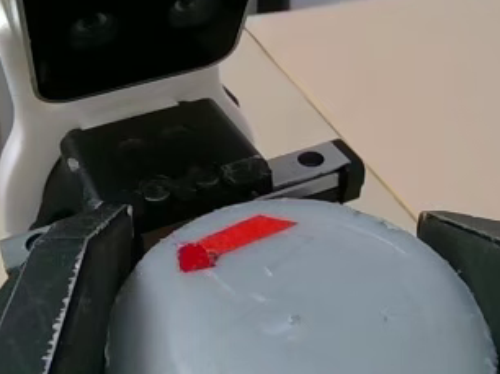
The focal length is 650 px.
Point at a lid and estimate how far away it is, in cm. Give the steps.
Location: (298, 355)
Edge pixels: (107, 349), (496, 363)
Apparent size = sqrt((496 - 107)^2 + (363 - 349)^2) = 389 px
Actual size ≈ 4.5 cm
Distance = focal length * actual size / apparent size = 650 * 4.5 / 389 = 7.5 cm
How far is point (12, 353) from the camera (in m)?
0.06
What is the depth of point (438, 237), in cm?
9.8
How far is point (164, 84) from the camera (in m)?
0.14
